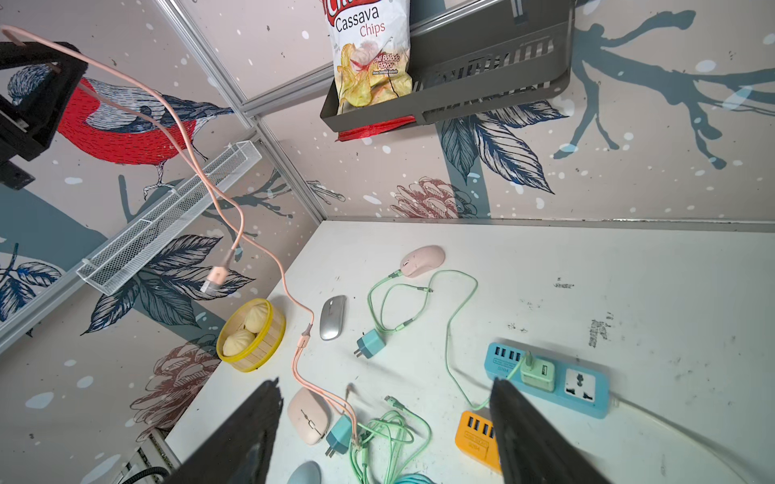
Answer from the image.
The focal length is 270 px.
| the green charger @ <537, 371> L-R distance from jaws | Right by 0.204 m |
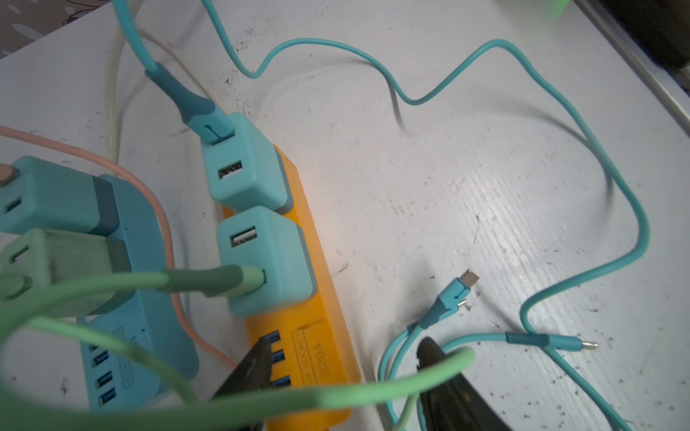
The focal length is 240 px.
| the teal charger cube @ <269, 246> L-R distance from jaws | Left by 0.031 m |
